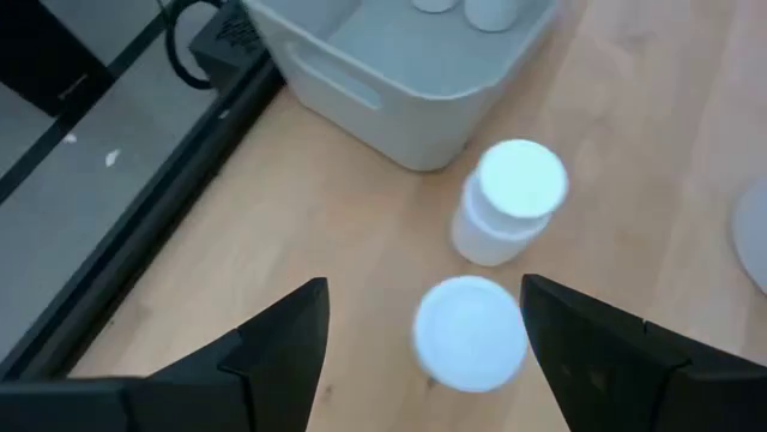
### Project the fingertip-to-round cap near (523, 174) vector onto the approach axis: how long is it, in mm?
approx. 55 mm

### Project the fingertip-to-white cap near (470, 336) vector onto the approach axis: how long is it, in mm?
approx. 12 mm

### Relative to the gripper, is the white cap near (470, 336) on the left?
no

### Please tell me how far I should go up or down in the gripper's own frame to center on the white cap near (470, 336). In mm, please.
down by 25 mm

### Need to align with the round cap near (523, 174): what's my horizontal and vertical correction, in mm?
right by 44 mm; up by 20 mm

